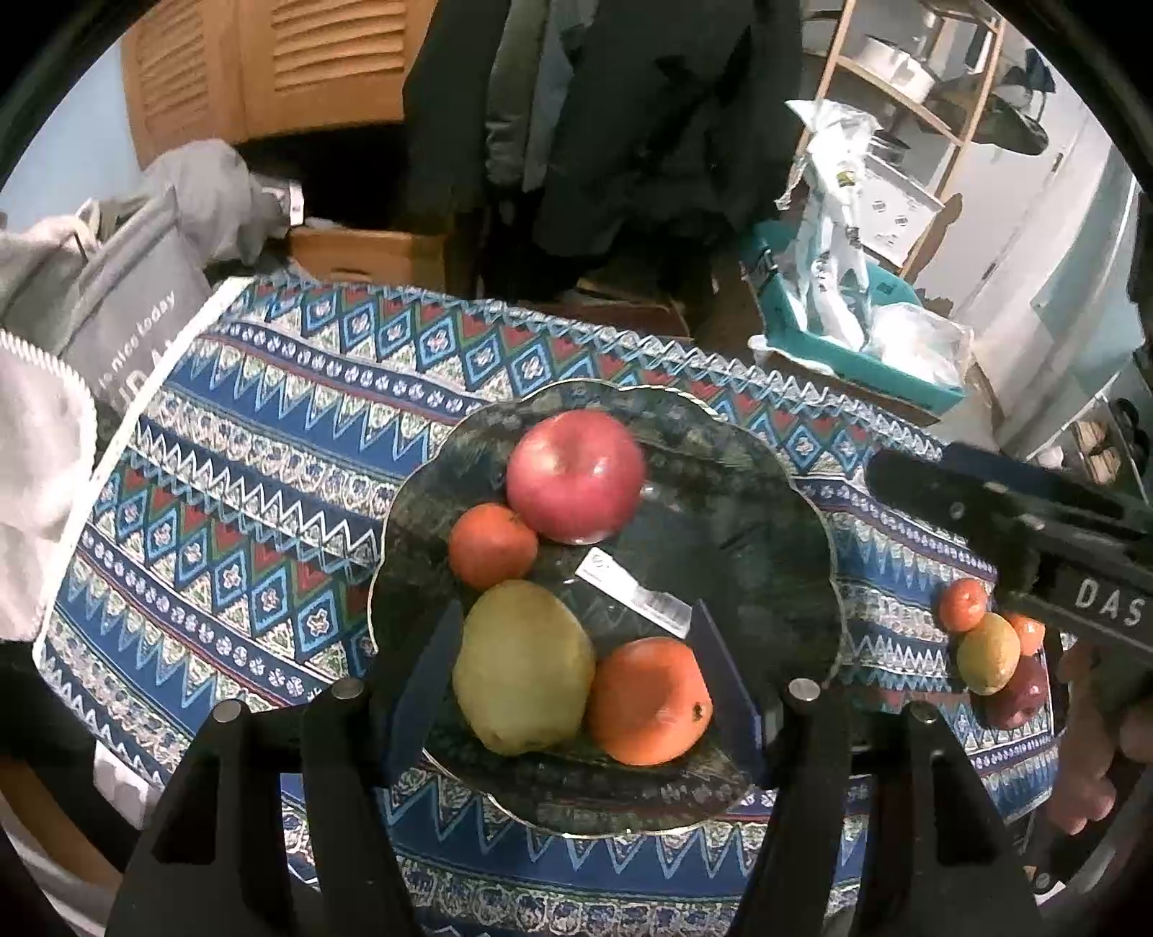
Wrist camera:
Prompt: I need the 3D location of the dark red apple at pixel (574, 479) in the camera's coordinate frame (x right, y down, z forward). What is it in inches?
Response: (0.0, -0.1, 8.5)

